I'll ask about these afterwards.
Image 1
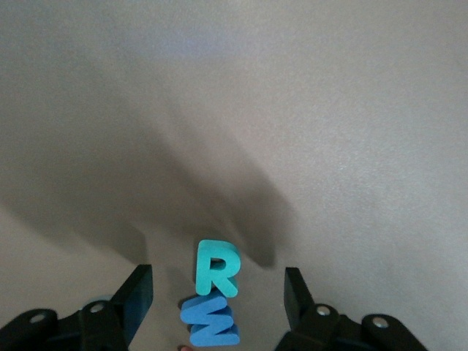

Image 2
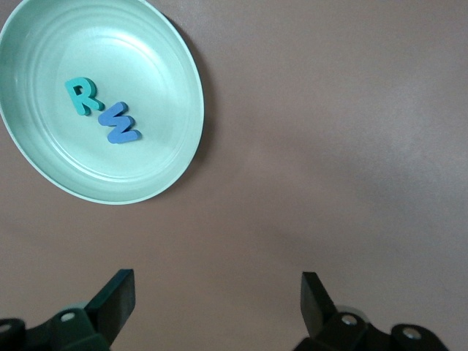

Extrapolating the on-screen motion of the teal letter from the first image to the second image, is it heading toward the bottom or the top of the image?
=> The top
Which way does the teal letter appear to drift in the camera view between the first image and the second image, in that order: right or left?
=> Left
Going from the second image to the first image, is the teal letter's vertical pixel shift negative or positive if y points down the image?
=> Positive
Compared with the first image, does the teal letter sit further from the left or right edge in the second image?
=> Right
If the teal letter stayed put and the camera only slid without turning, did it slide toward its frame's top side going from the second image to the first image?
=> Yes
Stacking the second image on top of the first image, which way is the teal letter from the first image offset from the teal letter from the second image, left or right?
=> Right
